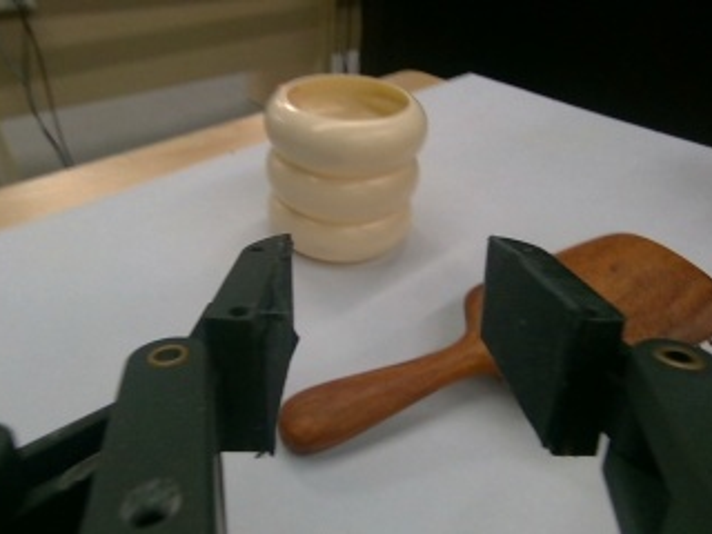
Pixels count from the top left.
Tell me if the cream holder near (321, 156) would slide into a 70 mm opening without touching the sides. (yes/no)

No

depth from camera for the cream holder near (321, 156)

Approximately 28.0 cm

